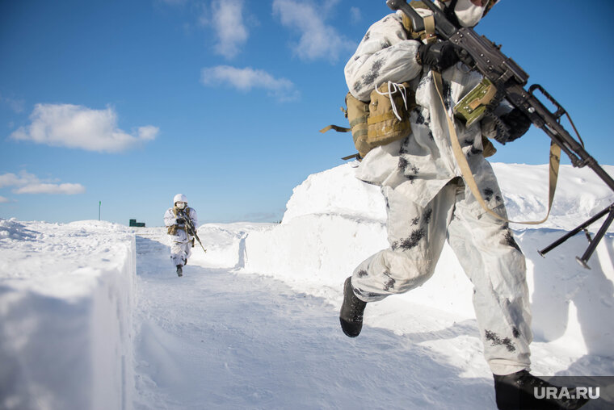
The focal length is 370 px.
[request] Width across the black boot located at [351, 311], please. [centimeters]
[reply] Looks like 11.3 centimeters.
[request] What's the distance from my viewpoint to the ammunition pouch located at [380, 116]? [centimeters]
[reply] Its depth is about 140.3 centimeters.
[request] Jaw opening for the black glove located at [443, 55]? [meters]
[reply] Close to 0.104 meters.
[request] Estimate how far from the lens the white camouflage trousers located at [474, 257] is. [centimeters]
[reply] Its depth is about 141.9 centimeters.
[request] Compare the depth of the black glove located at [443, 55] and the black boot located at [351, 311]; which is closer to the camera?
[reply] The black glove is in front.
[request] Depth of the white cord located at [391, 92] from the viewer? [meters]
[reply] Depth: 1.399 meters.
